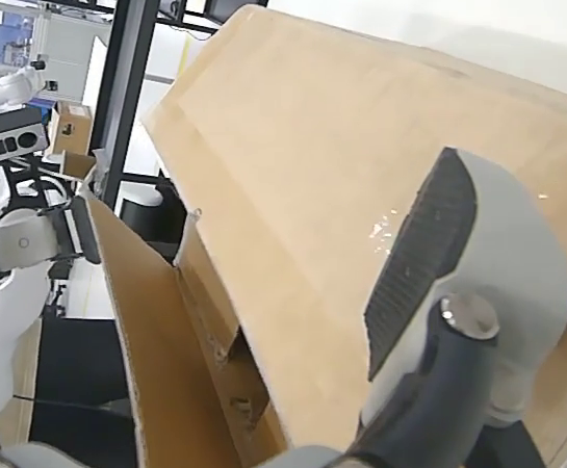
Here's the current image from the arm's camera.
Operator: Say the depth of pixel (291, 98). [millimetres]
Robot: 269mm
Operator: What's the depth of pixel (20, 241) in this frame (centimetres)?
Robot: 40.7cm
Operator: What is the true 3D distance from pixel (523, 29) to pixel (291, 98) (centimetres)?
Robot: 18.7cm
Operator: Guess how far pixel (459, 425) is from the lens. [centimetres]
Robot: 7.6cm
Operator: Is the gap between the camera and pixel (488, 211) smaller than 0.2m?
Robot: Yes
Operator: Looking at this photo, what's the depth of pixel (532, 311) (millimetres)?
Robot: 87mm
